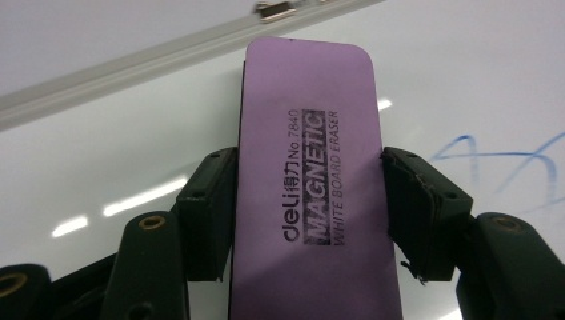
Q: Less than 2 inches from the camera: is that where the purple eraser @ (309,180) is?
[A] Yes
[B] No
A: [B]
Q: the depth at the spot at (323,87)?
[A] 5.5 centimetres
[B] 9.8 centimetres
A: [B]
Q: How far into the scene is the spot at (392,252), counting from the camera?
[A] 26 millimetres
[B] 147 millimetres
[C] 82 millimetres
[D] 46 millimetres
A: [C]
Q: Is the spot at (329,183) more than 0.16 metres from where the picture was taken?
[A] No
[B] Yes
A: [A]
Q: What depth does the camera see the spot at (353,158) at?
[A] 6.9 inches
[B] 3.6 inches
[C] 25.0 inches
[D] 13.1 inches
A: [B]
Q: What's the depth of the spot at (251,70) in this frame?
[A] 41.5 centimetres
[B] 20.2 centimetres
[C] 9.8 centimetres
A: [C]
